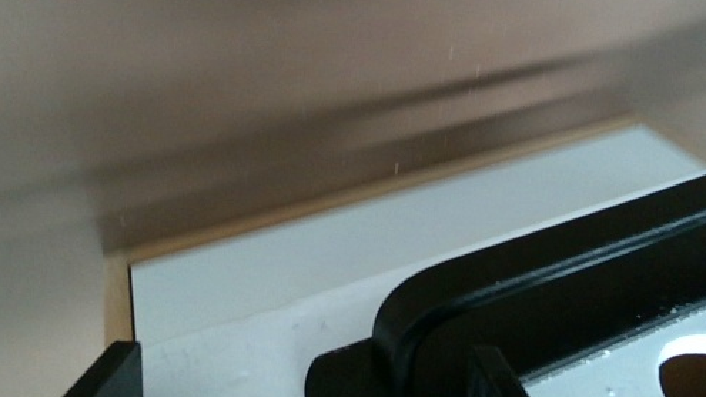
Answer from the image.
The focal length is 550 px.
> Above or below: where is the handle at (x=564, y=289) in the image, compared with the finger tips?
above
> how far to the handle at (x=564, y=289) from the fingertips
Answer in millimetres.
86 millimetres
